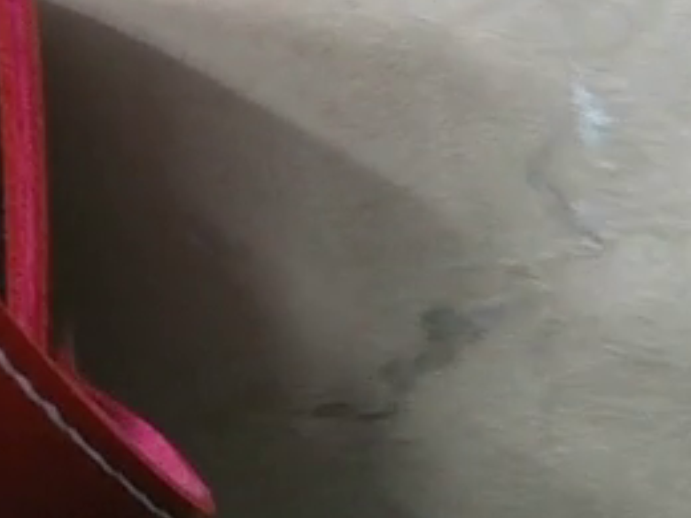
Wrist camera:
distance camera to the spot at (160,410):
6.3 in
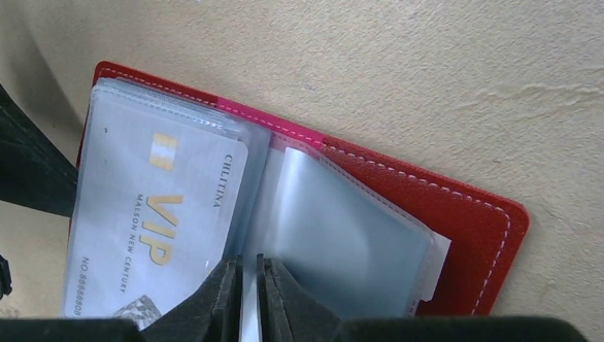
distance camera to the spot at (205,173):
5.4 in
